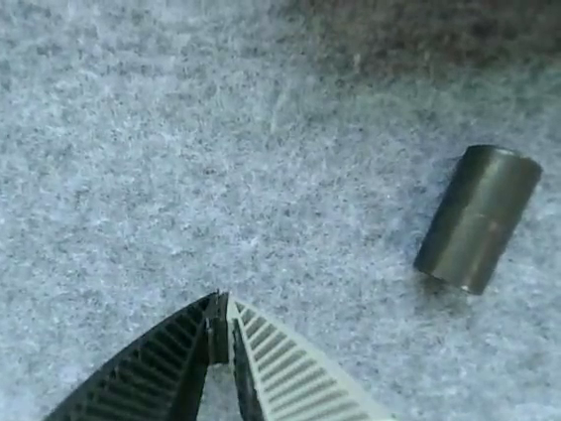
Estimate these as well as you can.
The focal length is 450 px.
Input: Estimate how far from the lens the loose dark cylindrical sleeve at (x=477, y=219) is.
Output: It's roughly 0.102 meters from the lens.
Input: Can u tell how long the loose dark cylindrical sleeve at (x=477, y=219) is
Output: around 0.032 meters
